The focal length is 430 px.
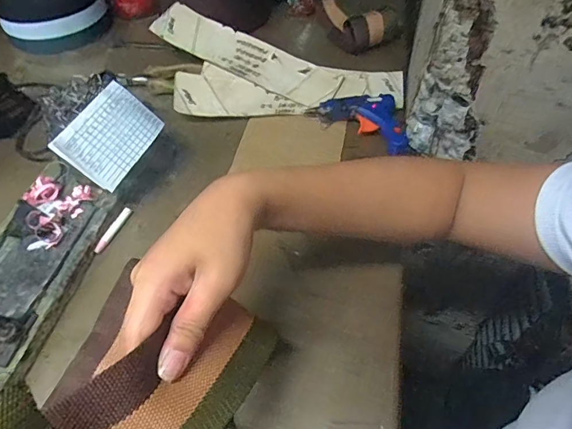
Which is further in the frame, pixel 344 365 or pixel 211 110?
pixel 211 110

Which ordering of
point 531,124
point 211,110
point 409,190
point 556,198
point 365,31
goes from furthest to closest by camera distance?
point 365,31 → point 211,110 → point 531,124 → point 409,190 → point 556,198

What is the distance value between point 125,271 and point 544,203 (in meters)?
0.387

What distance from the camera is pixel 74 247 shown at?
1.483ft

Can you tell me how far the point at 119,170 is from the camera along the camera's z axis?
0.451 m

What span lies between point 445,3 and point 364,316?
0.294 meters

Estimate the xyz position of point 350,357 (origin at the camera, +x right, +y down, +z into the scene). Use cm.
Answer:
(5.9, 12.8, 38.4)

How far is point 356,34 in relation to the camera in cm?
68.4

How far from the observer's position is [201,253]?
0.810 ft

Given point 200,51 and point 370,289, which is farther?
point 200,51

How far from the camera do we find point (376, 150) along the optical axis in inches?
21.72

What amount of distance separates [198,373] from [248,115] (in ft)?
1.330

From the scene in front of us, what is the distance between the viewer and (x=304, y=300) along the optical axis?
0.422 metres

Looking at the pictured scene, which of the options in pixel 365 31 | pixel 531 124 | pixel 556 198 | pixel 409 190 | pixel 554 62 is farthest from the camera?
pixel 365 31

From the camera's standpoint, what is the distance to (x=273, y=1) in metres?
0.769

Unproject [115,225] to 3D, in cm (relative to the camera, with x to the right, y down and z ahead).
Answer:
(-18.7, 1.2, 48.1)

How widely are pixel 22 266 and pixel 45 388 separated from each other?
12.9 centimetres

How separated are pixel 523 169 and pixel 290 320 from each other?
23.9cm

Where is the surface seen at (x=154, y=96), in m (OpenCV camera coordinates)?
(-0.189, -0.170, 0.626)

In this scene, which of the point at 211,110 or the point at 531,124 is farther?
the point at 211,110

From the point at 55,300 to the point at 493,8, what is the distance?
474 millimetres

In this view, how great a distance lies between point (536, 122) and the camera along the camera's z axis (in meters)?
0.430

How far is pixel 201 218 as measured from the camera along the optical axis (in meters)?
0.254
